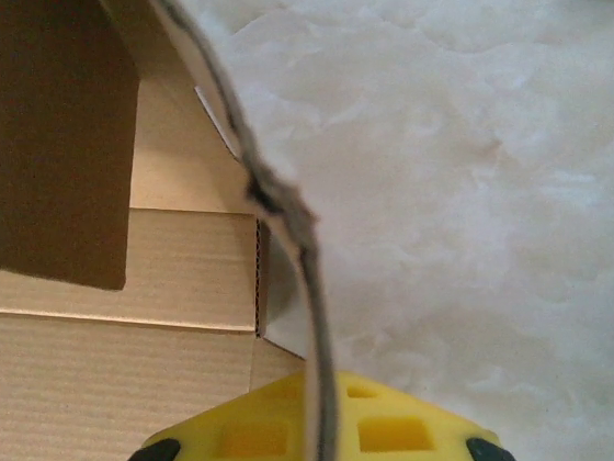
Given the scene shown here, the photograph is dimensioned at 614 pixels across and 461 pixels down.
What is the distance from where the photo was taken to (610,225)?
151 mm

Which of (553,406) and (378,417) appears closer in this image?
(378,417)

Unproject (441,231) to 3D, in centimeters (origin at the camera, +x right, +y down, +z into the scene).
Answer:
(5.2, 0.0, 16.7)

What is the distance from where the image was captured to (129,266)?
0.195 meters

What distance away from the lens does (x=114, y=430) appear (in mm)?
178

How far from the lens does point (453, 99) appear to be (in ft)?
0.593

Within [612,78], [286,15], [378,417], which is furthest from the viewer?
[286,15]

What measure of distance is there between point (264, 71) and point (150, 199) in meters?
0.082

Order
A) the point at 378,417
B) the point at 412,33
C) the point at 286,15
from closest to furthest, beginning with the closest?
the point at 378,417, the point at 412,33, the point at 286,15

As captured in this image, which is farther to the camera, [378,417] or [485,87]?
[485,87]

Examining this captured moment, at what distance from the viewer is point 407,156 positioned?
0.180 meters

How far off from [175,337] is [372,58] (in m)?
0.151

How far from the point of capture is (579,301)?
14.7 centimetres

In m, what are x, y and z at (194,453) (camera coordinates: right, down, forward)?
(-0.016, 0.031, 0.061)

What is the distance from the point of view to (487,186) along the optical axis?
16.7cm

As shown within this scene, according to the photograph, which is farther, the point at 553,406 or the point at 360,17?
the point at 360,17

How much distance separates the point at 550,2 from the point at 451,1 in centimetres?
4.1

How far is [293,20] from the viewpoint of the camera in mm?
216

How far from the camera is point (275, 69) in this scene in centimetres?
21.1

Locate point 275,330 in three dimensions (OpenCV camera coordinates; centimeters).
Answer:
(-1.2, 4.0, 17.2)

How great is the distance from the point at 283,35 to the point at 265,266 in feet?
0.386

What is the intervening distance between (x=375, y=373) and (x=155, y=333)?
3.73 inches

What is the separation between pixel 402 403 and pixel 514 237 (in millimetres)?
108
